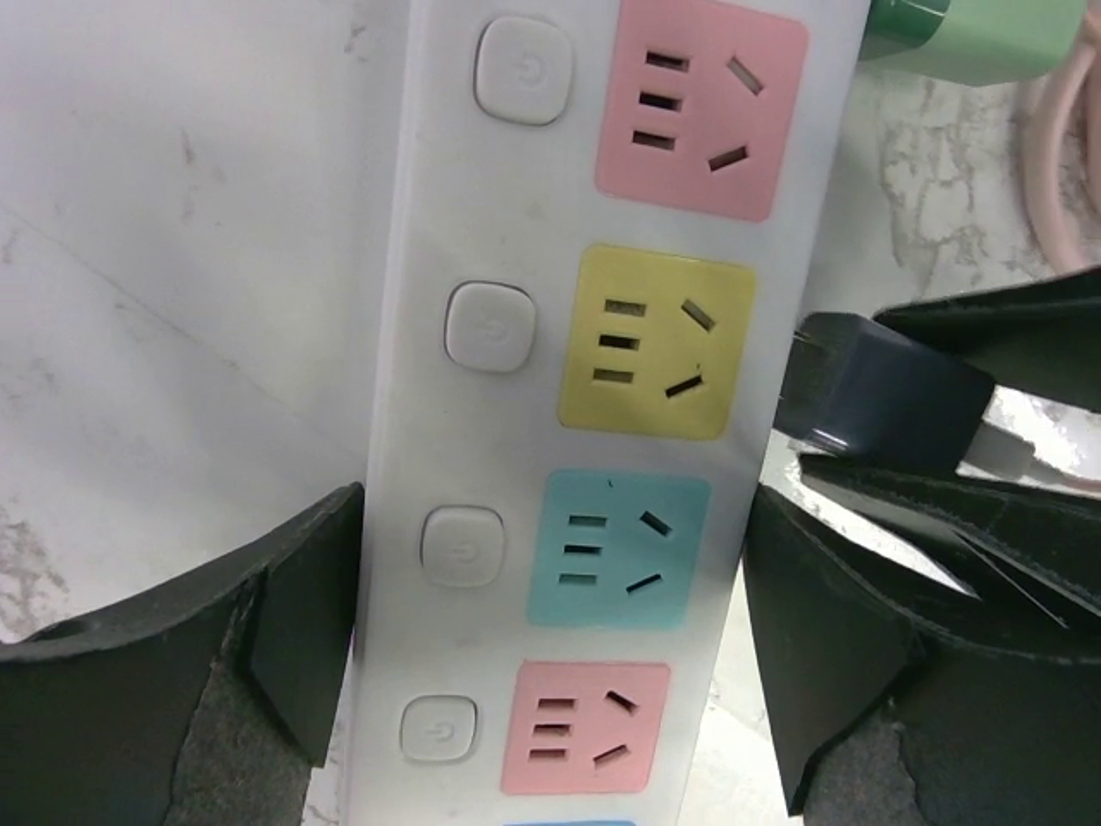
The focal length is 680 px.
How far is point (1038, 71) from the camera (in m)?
0.136
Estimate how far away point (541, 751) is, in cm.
13.9
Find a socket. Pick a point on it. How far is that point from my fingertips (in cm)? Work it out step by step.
Where the fingertips would meet: pixel (552, 500), depth ~ 14.9 cm
Socket: pixel (659, 327), depth ~ 12.3 cm
Forward = object depth - fingertip depth = 12.3 - 14.9 = -2.6 cm
Right of the fingertips ~ 2.0 cm
Down from the fingertips ~ -3.5 cm
Straight-line distance = sqrt(forward**2 + right**2 + down**2) = sqrt((-2.6)**2 + 2.0**2 + (-3.5)**2) = 4.8 cm
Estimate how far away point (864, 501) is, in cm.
13.7
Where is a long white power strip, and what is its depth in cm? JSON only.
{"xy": [613, 164], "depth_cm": 11.5}
